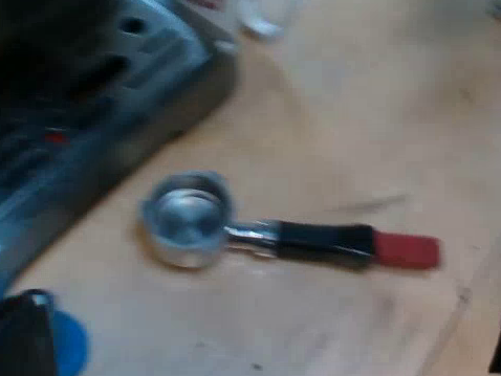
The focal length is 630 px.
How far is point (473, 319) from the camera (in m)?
0.445
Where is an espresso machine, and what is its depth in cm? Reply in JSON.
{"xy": [45, 136], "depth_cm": 41.2}
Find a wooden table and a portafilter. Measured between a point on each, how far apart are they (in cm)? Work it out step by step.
Wooden table: at (360, 115), depth ≈ 54.0 cm
Portafilter: at (192, 222), depth ≈ 43.8 cm
Gap in the image plane ≈ 15.7 cm
Depth gap = 54.0 - 43.8 = 10.2 cm
Straight-line distance = sqrt(gap in the image plane^2 + depth gap^2) = sqrt(15.7^2 + 10.2^2) = 18.7 cm
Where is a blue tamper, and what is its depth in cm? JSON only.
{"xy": [69, 348], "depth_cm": 37.7}
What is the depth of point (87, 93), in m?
0.438
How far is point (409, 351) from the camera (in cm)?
42.5
